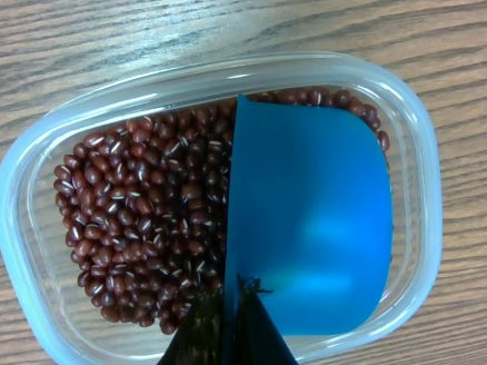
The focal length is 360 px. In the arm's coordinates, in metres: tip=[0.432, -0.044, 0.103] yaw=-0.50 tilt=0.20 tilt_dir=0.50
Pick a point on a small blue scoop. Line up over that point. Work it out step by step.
Small blue scoop: at (310, 219)
Spot straight below the gripper: (223, 227)
Error right in the picture ~ 0.023 m
Error up in the picture ~ 0.018 m
Picture right, in the arm's axes = (cos(yaw), sin(yaw)) = (cos(-0.50), sin(-0.50)) = (0.878, -0.479)
Picture up, in the arm's axes = (-sin(yaw), cos(yaw)) = (0.479, 0.878)
Move = error right * picture right + error up * picture up = 0.023 * (0.878, -0.479) + 0.018 * (0.479, 0.878) = (0.029, 0.005) m
Target = tip + move = (0.432, -0.044) + (0.029, 0.005) = (0.461, -0.039) m
Distance to move = sqrt(0.029**2 + 0.005**2) = 0.029 m
Lined up to begin with (within 0.02 m)? 0.029 >= 0.02, so no
